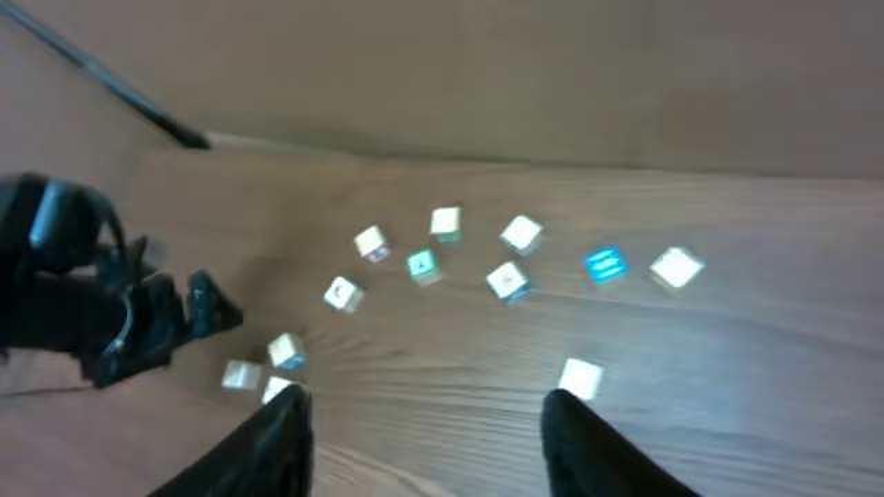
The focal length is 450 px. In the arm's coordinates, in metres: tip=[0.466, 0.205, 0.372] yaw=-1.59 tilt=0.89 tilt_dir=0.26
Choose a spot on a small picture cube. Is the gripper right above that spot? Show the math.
Small picture cube: pixel (520, 235)
Where the gripper would land: (567, 437)
Gap right in the picture ≈ -0.027 m
Gap up in the picture ≈ 0.204 m
Picture right, in the arm's axes = (cos(yaw), sin(yaw)) = (cos(-1.59), sin(-1.59)) = (-0.019, -1.000)
Picture up, in the arm's axes = (-sin(yaw), cos(yaw)) = (1.000, -0.019)
Move = gap right × picture right + gap up × picture up = -0.027 × (-0.019, -1.000) + 0.204 × (1.000, -0.019) = (0.205, 0.023) m
Target = tip + move = (0.466, 0.205) + (0.205, 0.023) = (0.671, 0.228) m
Length of the move = √(0.205² + 0.023²) = 0.206 m
Lined up (within 0.02 m)? 0.206 ≥ 0.02, so no
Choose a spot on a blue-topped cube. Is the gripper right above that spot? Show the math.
Blue-topped cube: pixel (605, 264)
Where the gripper would land: (567, 437)
Gap right in the picture ≈ 0.055 m
Gap up in the picture ≈ 0.158 m
Picture right, in the arm's axes = (cos(yaw), sin(yaw)) = (cos(-1.59), sin(-1.59)) = (-0.019, -1.000)
Picture up, in the arm's axes = (-sin(yaw), cos(yaw)) = (1.000, -0.019)
Move = gap right × picture right + gap up × picture up = 0.055 × (-0.019, -1.000) + 0.158 × (1.000, -0.019) = (0.157, -0.058) m
Target = tip + move = (0.466, 0.205) + (0.157, -0.058) = (0.623, 0.147) m
Length of the move = √(0.157² + (-0.058)²) = 0.167 m
Lined up (within 0.02 m)? 0.167 ≥ 0.02, so no
